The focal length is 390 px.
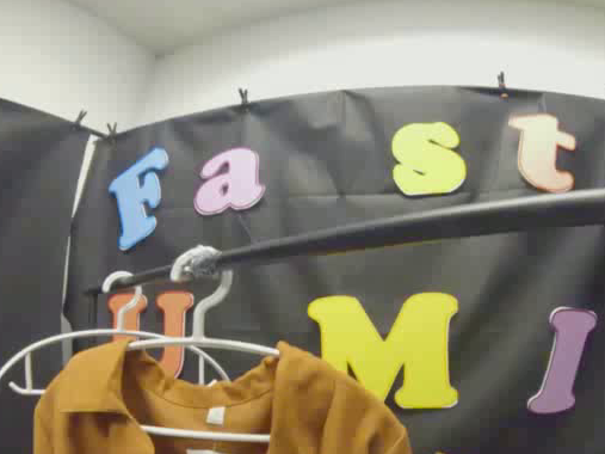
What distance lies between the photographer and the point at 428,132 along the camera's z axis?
39.69 inches

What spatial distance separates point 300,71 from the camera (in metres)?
1.51

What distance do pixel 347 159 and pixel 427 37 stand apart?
0.97m

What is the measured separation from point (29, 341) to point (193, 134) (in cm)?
81.9

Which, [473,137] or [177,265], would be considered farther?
[473,137]

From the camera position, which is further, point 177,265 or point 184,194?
point 184,194

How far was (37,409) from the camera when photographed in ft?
0.97

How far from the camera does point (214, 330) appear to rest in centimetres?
84.0

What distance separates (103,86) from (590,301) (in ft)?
7.21

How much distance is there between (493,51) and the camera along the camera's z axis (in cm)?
131.4

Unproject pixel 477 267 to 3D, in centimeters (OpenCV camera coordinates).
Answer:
(42.2, 9.4, 84.7)

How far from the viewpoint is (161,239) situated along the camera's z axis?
0.96 metres

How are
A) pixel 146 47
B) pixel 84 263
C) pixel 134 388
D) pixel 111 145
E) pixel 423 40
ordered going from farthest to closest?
1. pixel 146 47
2. pixel 423 40
3. pixel 111 145
4. pixel 84 263
5. pixel 134 388

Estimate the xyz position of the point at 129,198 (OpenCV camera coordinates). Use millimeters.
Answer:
(-492, -113, 1019)

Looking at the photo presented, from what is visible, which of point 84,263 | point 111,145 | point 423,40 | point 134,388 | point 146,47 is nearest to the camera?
point 134,388

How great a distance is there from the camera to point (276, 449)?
0.25 m

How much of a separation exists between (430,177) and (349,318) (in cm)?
46.7

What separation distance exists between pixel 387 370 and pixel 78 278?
843 mm

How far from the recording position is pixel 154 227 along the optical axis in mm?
976

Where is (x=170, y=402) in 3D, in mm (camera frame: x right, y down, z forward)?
(-135, 186, 320)

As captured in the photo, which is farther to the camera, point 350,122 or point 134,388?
point 350,122

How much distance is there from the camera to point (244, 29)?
180.5 centimetres

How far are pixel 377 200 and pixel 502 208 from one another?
31.13 inches
